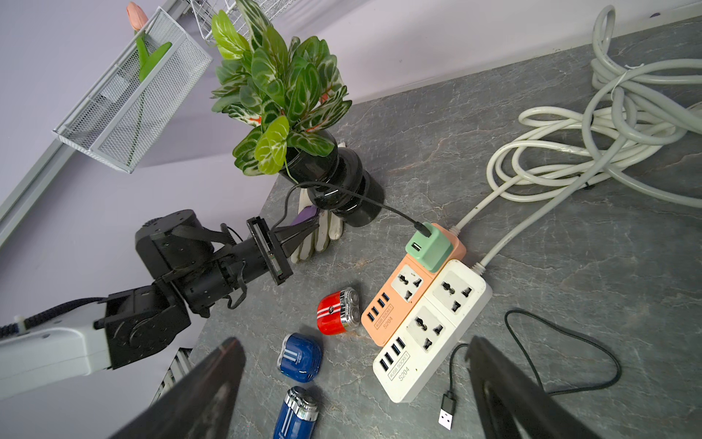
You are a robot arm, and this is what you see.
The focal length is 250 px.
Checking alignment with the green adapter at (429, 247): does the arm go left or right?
right
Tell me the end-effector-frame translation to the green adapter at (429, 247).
8.1 centimeters to the right; 6.3 centimeters down; 16.3 centimeters forward.
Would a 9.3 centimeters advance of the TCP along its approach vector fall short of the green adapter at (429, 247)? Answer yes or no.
Yes.
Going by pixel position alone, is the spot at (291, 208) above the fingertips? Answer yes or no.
Yes.
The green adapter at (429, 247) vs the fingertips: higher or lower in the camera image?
Higher.
